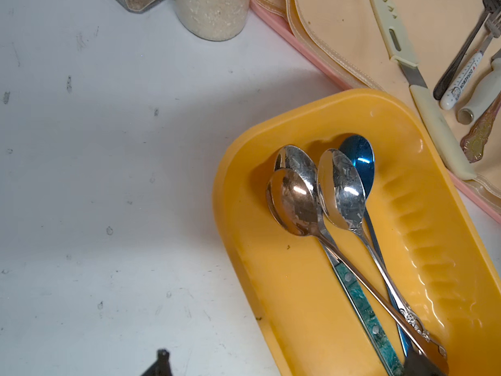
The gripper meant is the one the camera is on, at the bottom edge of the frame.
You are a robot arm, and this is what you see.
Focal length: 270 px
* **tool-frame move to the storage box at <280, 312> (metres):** left by 0.006, down by 0.077, forward by 0.097
